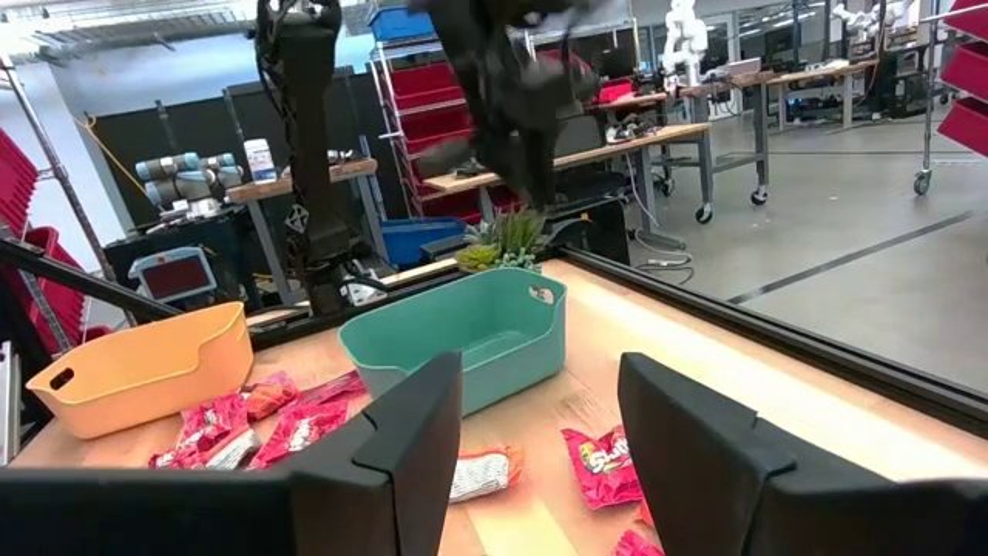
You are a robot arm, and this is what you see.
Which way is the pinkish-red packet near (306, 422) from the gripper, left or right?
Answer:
left
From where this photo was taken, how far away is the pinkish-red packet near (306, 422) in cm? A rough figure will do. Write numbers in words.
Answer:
forty-eight centimetres
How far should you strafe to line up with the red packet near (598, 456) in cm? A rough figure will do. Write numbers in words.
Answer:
right: six centimetres
